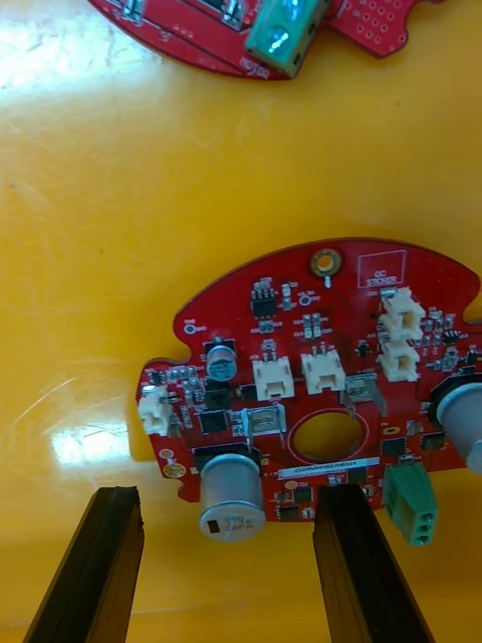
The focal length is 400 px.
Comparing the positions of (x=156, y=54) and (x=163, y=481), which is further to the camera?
(x=163, y=481)

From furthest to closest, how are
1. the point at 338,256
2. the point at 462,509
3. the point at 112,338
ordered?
the point at 462,509, the point at 112,338, the point at 338,256

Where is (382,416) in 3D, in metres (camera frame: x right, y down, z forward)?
(0.038, 0.026, 0.099)

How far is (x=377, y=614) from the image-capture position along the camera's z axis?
0.067 metres

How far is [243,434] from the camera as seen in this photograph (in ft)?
0.331

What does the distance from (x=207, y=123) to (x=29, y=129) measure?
3.8 cm

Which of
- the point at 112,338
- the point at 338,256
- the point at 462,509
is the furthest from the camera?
the point at 462,509

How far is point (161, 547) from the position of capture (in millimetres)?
126

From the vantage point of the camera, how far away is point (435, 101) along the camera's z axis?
0.082 m

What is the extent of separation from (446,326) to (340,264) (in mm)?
30

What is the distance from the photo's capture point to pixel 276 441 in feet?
0.339

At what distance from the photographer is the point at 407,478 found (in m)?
0.108

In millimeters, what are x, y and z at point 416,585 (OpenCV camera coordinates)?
(63, 93, 133)

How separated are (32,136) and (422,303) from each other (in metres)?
0.091

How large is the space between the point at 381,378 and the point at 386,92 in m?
0.063

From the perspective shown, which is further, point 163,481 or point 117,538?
point 163,481

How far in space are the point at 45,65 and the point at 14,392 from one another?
0.079 metres

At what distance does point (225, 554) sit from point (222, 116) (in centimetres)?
12.8

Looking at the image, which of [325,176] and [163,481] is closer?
[325,176]

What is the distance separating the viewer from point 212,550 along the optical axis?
0.126m

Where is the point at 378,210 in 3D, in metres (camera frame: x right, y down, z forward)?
(0.034, -0.023, 0.090)

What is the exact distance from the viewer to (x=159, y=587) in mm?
132

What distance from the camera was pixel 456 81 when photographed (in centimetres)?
8.1
